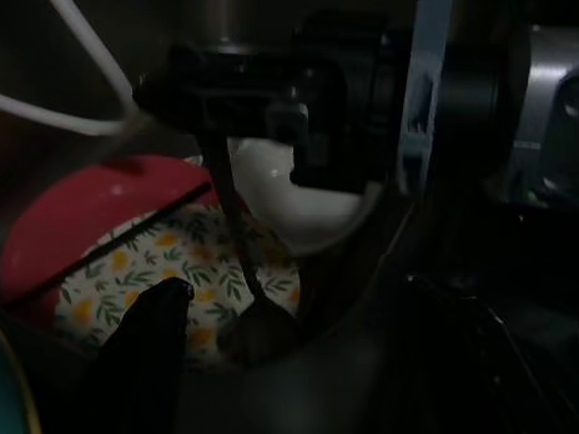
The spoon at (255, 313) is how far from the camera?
38.6 cm

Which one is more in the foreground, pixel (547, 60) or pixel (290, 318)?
Pixel (547, 60)

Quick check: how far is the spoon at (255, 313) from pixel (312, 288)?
4.9 cm

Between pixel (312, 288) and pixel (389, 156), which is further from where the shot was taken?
Pixel (312, 288)

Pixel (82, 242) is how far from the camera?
42.4 cm

